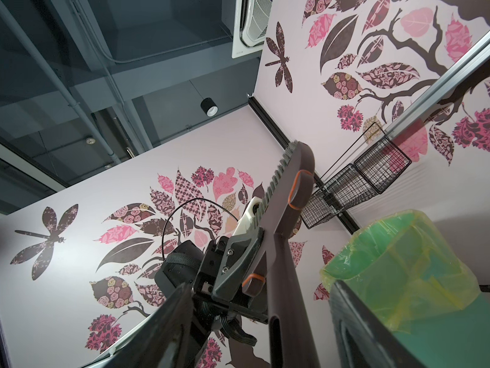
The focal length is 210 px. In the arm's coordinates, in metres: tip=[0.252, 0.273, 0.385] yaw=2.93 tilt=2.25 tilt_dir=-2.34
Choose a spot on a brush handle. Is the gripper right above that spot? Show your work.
Brush handle: pixel (280, 287)
Where the gripper would land: (288, 348)
Error right in the image ≈ 0.011 m, ignoring height (the point only appears left of the landing spot because of the viewpoint)
Error up in the image ≈ 0.027 m
Image right, in the arm's axes = (cos(yaw), sin(yaw)) = (cos(2.93), sin(2.93)) = (-0.978, 0.210)
Image up, in the arm's axes = (-sin(yaw), cos(yaw)) = (-0.210, -0.978)
Move = error right * image right + error up * image up = 0.011 * (-0.978, 0.210) + 0.027 * (-0.210, -0.978) = (-0.016, -0.024) m
New position = tip + move = (0.252, 0.273) + (-0.016, -0.024) = (0.236, 0.249) m
Length of the move = sqrt((-0.016)^2 + (-0.024)^2) = 0.029 m
Lined up (within 0.02 m)? 0.029 >= 0.02, so no
